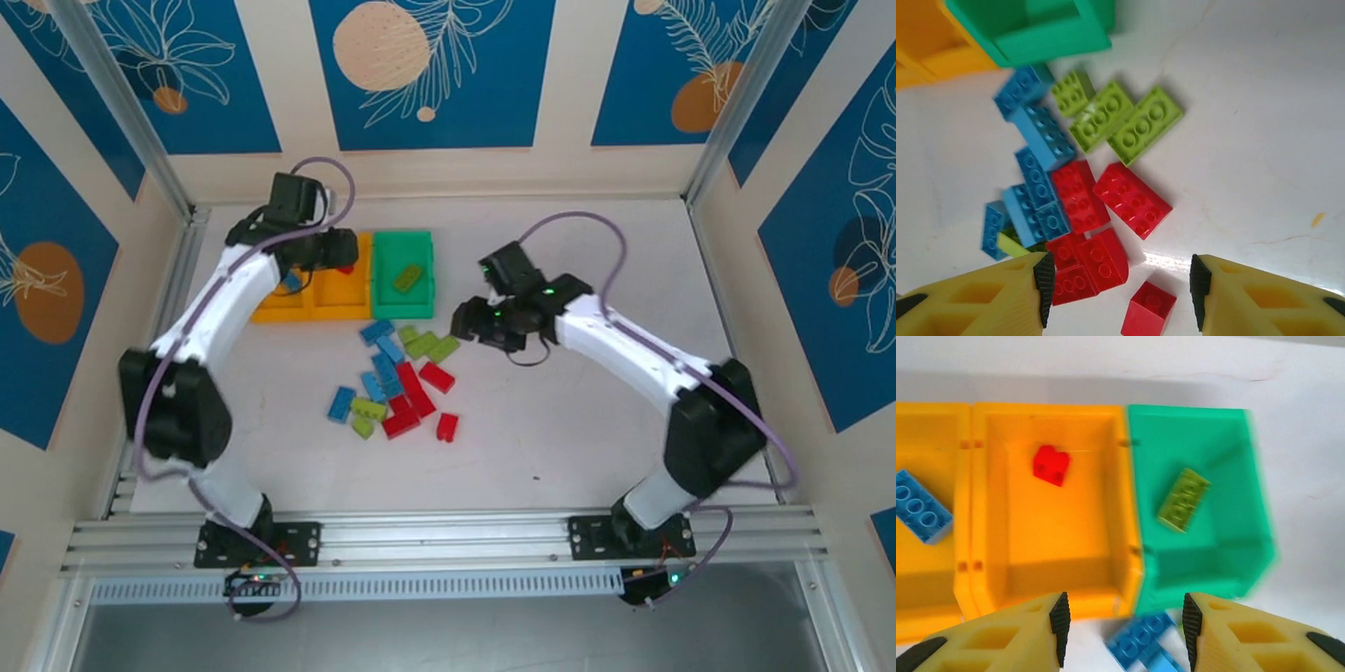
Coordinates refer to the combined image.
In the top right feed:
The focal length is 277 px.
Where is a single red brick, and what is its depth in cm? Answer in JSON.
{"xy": [1148, 308], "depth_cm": 22.3}
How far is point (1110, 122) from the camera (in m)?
0.239
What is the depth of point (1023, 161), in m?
0.281
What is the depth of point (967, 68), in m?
0.282
